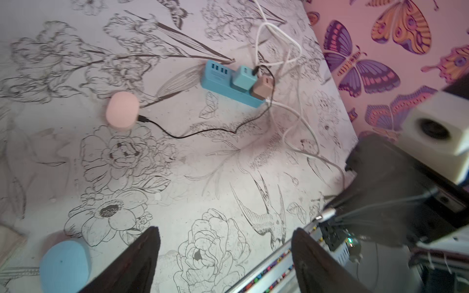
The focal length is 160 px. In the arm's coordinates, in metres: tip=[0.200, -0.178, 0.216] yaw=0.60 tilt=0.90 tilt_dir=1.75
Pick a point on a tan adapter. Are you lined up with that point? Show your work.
Tan adapter: at (262, 87)
Going straight down, the gripper lands at: (168, 215)
Error right in the image ≈ 0.157 m
Error up in the image ≈ 0.238 m
Image right, in the arm's axes = (cos(yaw), sin(yaw)) = (cos(0.60), sin(0.60)) = (0.825, 0.565)
Image up, in the arm's axes = (-sin(yaw), cos(yaw)) = (-0.565, 0.825)
Move = error right × image right + error up × image up = 0.157 × (0.825, 0.565) + 0.238 × (-0.565, 0.825) = (-0.005, 0.285) m
Goal = tip + move = (0.200, -0.178) + (-0.005, 0.285) = (0.195, 0.107) m
Distance to move = √((-0.005)² + 0.285²) = 0.285 m
Lined up (within 0.02 m)? 0.285 ≥ 0.02, so no
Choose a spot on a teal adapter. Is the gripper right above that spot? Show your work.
Teal adapter: at (243, 78)
Going straight down, the gripper lands at: (168, 215)
Error right in the image ≈ 0.109 m
Error up in the image ≈ 0.241 m
Image right, in the arm's axes = (cos(yaw), sin(yaw)) = (cos(0.60), sin(0.60)) = (0.825, 0.565)
Image up, in the arm's axes = (-sin(yaw), cos(yaw)) = (-0.565, 0.825)
Move = error right × image right + error up × image up = 0.109 × (0.825, 0.565) + 0.241 × (-0.565, 0.825) = (-0.046, 0.260) m
Goal = tip + move = (0.200, -0.178) + (-0.046, 0.260) = (0.154, 0.082) m
Distance to move = √((-0.046)² + 0.260²) = 0.264 m
Lined up (within 0.02 m)? 0.264 ≥ 0.02, so no
